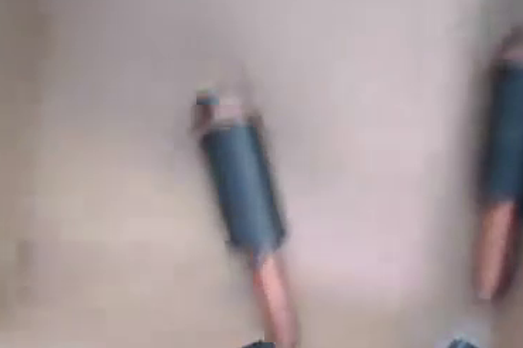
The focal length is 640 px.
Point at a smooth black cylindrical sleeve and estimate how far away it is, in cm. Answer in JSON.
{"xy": [235, 152], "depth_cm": 16.8}
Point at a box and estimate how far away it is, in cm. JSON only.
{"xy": [69, 269], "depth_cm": 18.7}
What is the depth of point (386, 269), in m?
0.187
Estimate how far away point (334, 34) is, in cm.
17.7
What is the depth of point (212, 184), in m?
0.184
